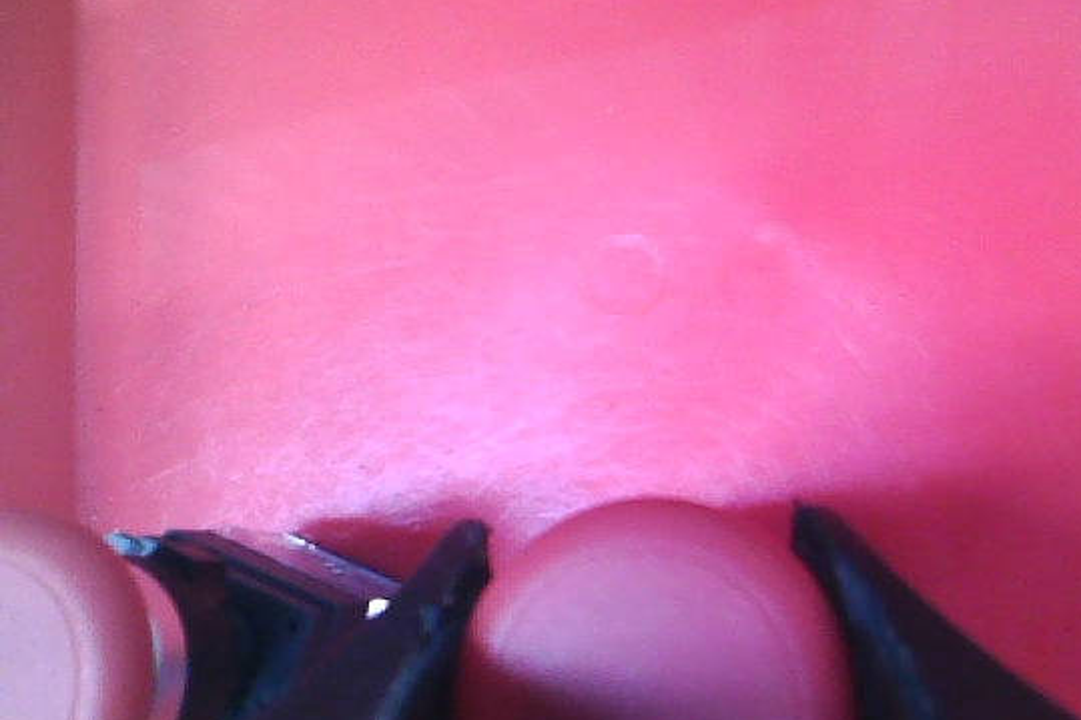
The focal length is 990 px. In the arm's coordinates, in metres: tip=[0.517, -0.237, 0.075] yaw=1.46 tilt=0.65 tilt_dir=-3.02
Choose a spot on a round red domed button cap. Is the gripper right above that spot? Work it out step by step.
Round red domed button cap: pixel (656, 676)
Where the gripper would land: (660, 595)
Error right in the picture: about 0.005 m
Error up in the picture: about -0.008 m
Picture right, in the arm's axes = (cos(yaw), sin(yaw)) = (cos(1.46), sin(1.46)) = (0.111, 0.994)
Picture up, in the arm's axes = (-sin(yaw), cos(yaw)) = (-0.994, 0.111)
Move = error right * picture right + error up * picture up = 0.005 * (0.111, 0.994) + (-0.008) * (-0.994, 0.111) = (0.009, 0.004) m
New position = tip + move = (0.517, -0.237) + (0.009, 0.004) = (0.526, -0.233) m
Distance to move = sqrt(0.009^2 + 0.004^2) = 0.010 m
Lined up (within 0.02 m)? 0.010 < 0.02, so yes
